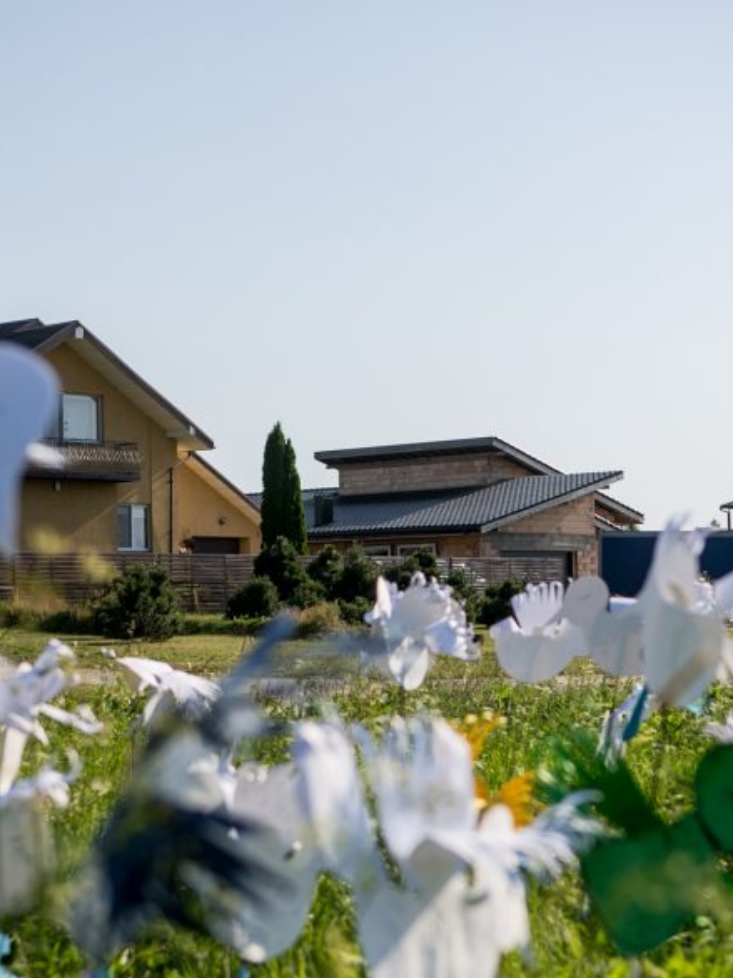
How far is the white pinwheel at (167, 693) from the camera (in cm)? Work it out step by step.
Edge pixels: (108, 658), (214, 682)
Real span ≈ 20.7 cm
Span in the image = sqrt((214 - 108)^2 + (682 - 658)^2) = 109 px
Focal length ≈ 1340 px
Depth = focal length * real span / span in the image = 1340 * 20.7 / 109 = 254.5 cm
